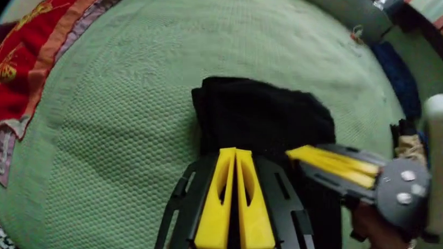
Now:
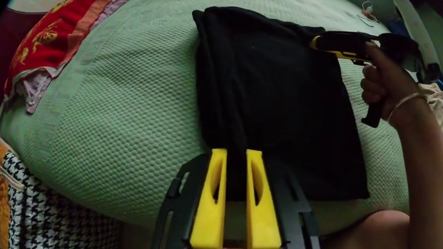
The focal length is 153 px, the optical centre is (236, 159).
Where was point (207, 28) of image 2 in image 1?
[214, 116]
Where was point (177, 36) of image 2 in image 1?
[172, 112]
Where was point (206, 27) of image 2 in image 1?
[212, 114]
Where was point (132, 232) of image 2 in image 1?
out of view
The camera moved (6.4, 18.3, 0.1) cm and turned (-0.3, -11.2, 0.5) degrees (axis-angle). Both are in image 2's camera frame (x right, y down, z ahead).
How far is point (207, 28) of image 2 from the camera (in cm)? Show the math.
Match in image 1: (214, 116)
Lens distortion: too large to triangulate
Depth ≈ 22.5 cm
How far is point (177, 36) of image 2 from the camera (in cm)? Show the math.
Match in image 1: (172, 112)
Lens distortion: too large to triangulate
Depth ≈ 25.0 cm
